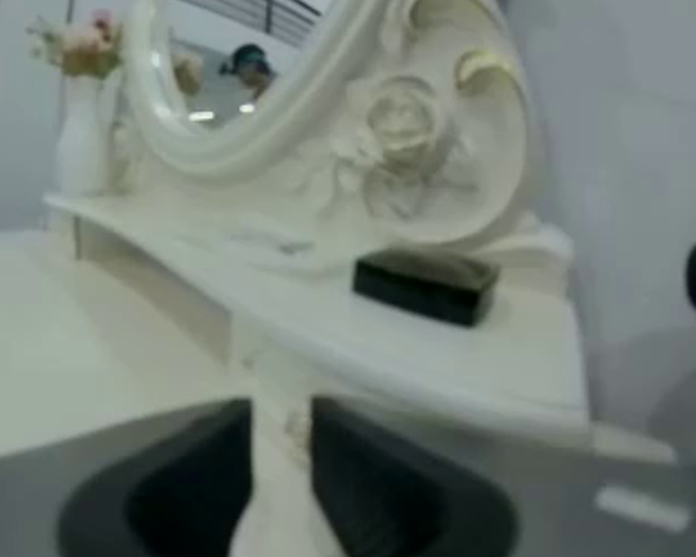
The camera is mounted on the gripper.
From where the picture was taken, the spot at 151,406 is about 18.5 cm away.
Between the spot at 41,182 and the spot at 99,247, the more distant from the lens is the spot at 41,182.
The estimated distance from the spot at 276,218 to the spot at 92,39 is 46.7 cm.
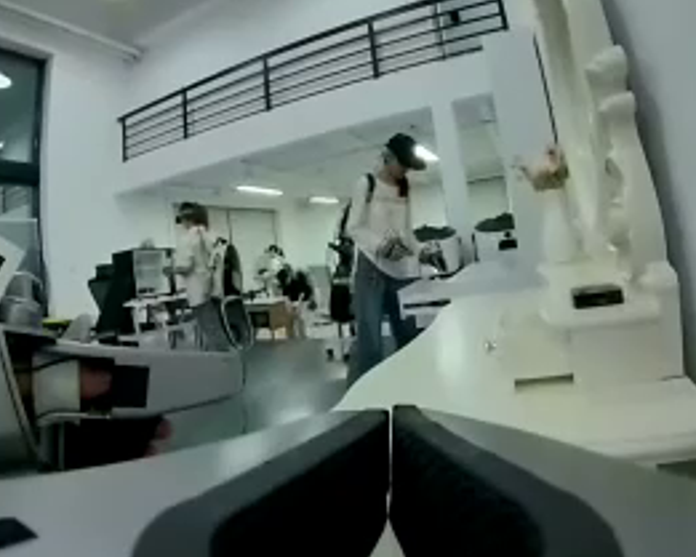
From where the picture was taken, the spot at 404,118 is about 414.1 cm away.
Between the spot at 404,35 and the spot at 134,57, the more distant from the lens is the spot at 134,57.
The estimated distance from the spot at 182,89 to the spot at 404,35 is 339.2 cm.
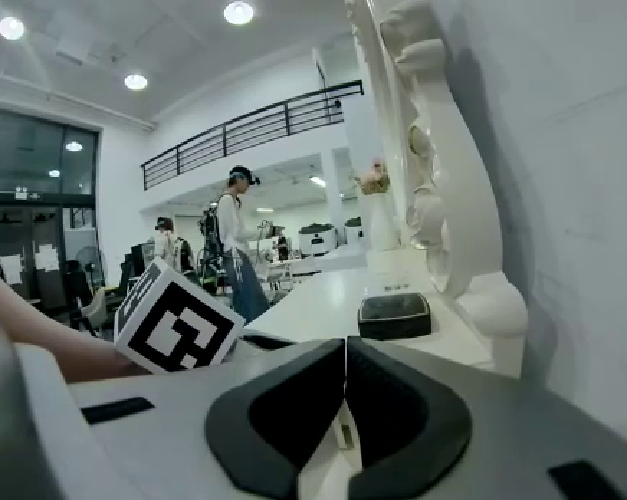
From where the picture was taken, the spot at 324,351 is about 9.2 cm away.
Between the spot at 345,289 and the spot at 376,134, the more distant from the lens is the spot at 376,134.
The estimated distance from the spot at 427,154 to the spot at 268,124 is 449.8 cm.
